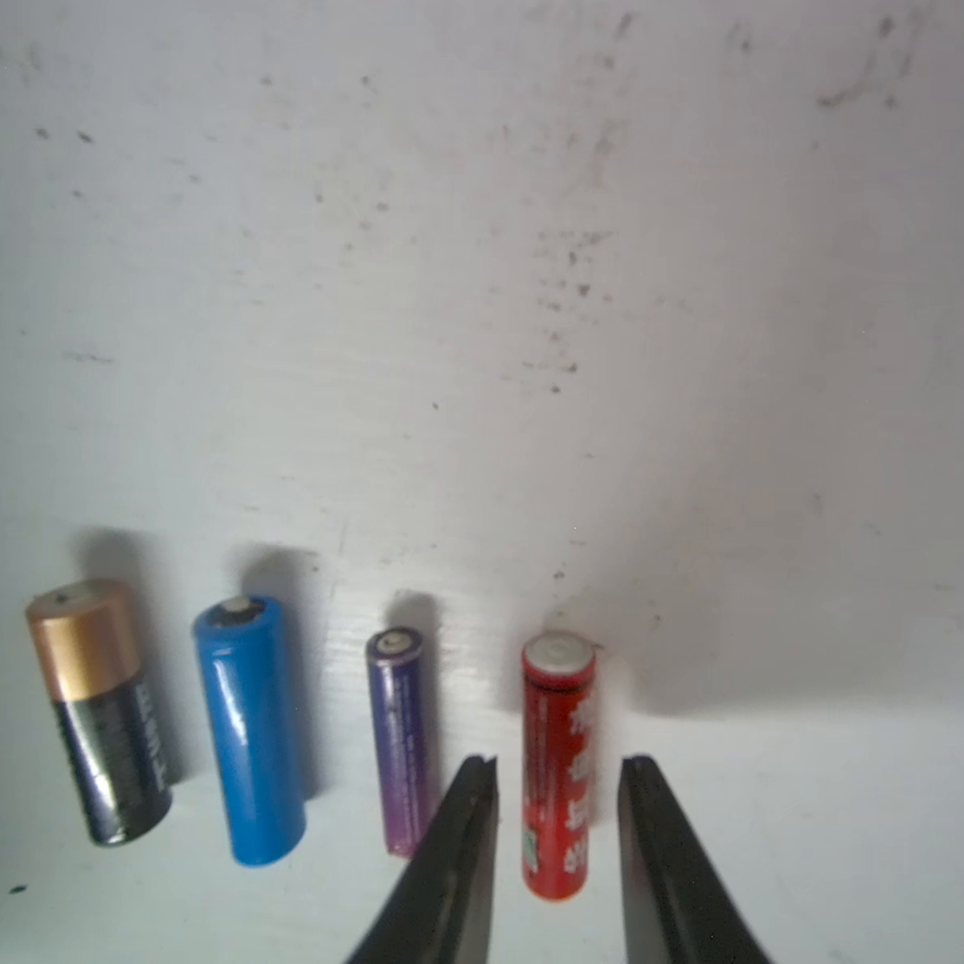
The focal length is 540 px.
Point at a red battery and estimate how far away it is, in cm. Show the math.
Location: (556, 710)
Edge pixels: (559, 631), (559, 901)
Span in the image = 901 − 631 = 270 px
Physical span ≈ 5.0 cm
Depth = focal length × physical span ÷ span in the image = 540 × 5.0 ÷ 270 = 10.0 cm
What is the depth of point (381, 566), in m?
0.099
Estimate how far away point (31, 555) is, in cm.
10.1
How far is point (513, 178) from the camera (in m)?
0.080
